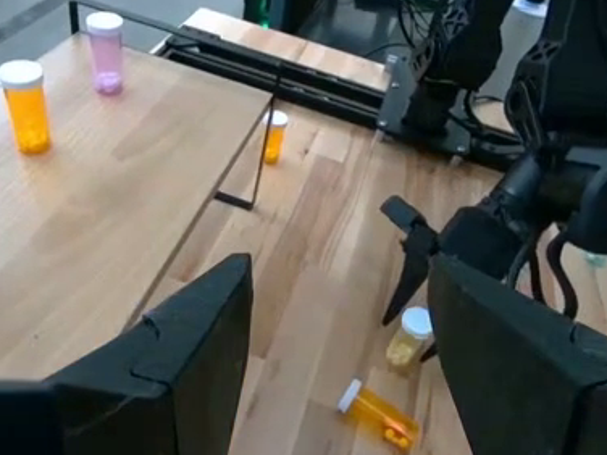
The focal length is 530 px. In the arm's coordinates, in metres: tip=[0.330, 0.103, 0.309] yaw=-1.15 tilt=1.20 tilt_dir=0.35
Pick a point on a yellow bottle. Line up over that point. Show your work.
Yellow bottle: at (375, 413)
Going straight down, the gripper lands: below the image
Gap right in the image ≈ 0.102 m
Gap up in the image ≈ 0.124 m
Image right, in the arm's axes = (cos(yaw), sin(yaw)) = (cos(-1.15), sin(-1.15)) = (0.408, -0.913)
Image up, in the arm's axes = (-sin(yaw), cos(yaw)) = (0.913, 0.408)
Move = gap right × image right + gap up × image up = 0.102 × (0.408, -0.913) + 0.124 × (0.913, 0.408) = (0.155, -0.043) m
New position = tip + move = (0.330, 0.103) + (0.155, -0.043) = (0.485, 0.060) m
Length of the move = √(0.155² + (-0.043)²) = 0.161 m
Lined up already (within 0.02 m)? 0.161 ≥ 0.02, so no
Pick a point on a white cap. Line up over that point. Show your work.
White cap: at (20, 73)
Going straight down, the gripper lands: below the image
Gap right in the image ≈ -0.175 m
Gap up in the image ≈ 0.229 m
Image right, in the arm's axes = (cos(yaw), sin(yaw)) = (cos(-1.15), sin(-1.15)) = (0.408, -0.913)
Image up, in the arm's axes = (-sin(yaw), cos(yaw)) = (0.913, 0.408)
Move = gap right × image right + gap up × image up = -0.175 × (0.408, -0.913) + 0.229 × (0.913, 0.408) = (0.138, 0.253) m
New position = tip + move = (0.330, 0.103) + (0.138, 0.253) = (0.468, 0.356) m
Length of the move = √(0.138² + 0.253²) = 0.288 m
Lined up already (within 0.02 m)? 0.288 ≥ 0.02, so no
